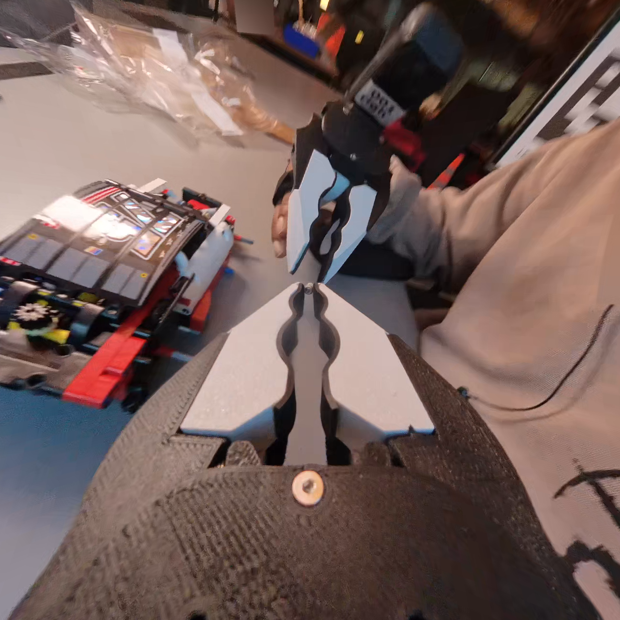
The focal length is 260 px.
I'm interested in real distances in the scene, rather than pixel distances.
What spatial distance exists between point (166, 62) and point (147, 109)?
8.4 centimetres

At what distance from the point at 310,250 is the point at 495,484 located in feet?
1.044

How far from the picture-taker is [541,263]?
0.238 metres

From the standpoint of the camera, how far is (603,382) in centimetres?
17.5

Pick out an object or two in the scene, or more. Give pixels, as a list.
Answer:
- small grey pin (309,289)

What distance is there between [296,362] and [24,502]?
170mm

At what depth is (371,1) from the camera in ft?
13.787

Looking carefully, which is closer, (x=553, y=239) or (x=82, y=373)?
(x=82, y=373)

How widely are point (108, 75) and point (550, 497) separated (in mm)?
694

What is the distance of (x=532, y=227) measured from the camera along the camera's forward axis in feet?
0.852

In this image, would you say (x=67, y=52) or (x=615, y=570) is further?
(x=67, y=52)

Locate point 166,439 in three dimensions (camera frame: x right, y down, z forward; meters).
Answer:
(-0.034, 0.031, 0.062)

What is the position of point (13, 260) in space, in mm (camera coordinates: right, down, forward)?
(-150, -25, 131)

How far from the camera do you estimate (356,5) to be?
2.194 metres

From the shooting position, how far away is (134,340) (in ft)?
0.469

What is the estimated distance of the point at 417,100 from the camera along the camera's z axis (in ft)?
0.632

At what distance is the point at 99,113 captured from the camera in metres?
0.369
